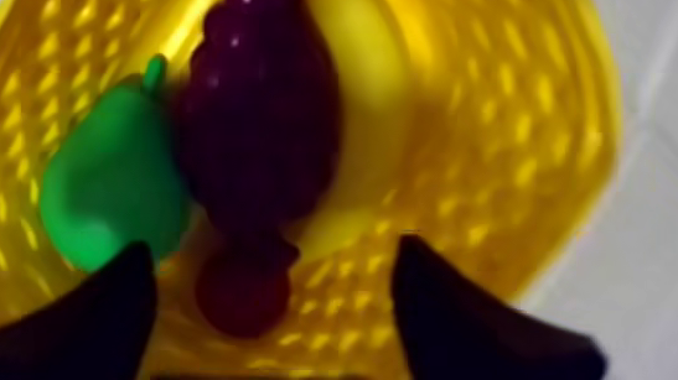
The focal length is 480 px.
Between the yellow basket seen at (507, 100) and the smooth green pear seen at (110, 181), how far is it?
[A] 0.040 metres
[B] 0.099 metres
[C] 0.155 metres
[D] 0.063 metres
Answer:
[C]
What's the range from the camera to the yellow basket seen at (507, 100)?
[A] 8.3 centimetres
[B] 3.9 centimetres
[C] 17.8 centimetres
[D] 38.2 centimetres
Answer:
[C]
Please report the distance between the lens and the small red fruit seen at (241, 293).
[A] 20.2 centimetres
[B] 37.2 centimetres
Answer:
[A]
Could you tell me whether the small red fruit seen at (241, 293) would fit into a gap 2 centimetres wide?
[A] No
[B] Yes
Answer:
[A]
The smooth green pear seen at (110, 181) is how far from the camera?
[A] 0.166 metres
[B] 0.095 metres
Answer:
[A]
